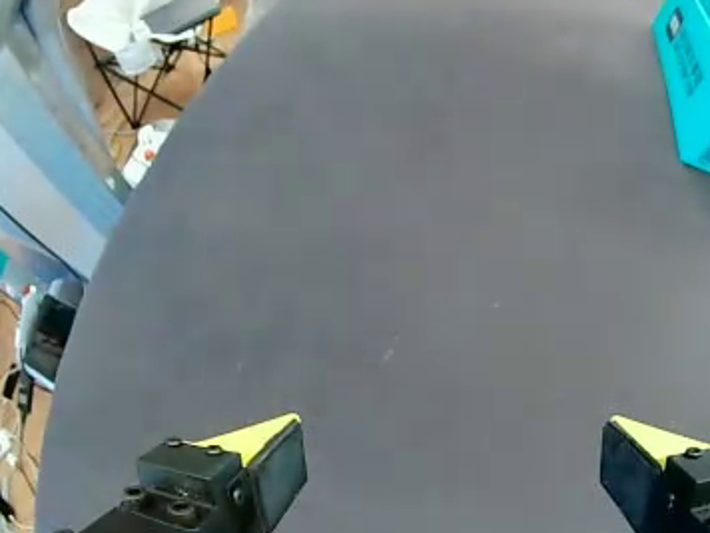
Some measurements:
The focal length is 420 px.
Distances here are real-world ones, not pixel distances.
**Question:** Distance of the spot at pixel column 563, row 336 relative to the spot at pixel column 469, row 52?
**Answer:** My estimate is 39.5 cm.

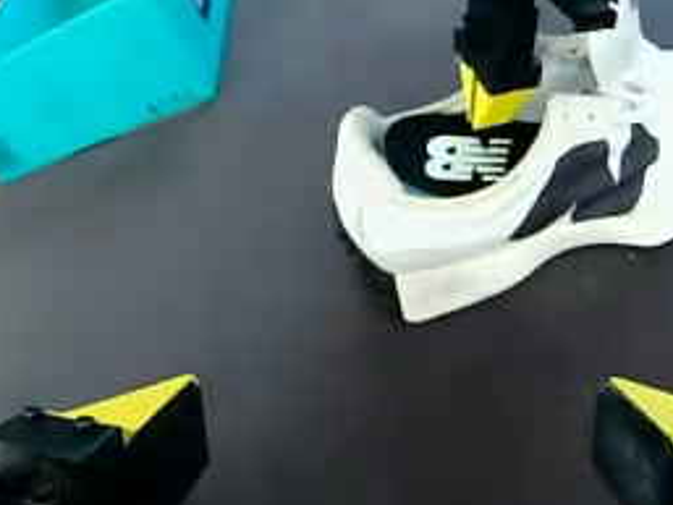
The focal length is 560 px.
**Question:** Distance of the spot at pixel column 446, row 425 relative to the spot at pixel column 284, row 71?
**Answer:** My estimate is 36.6 cm.

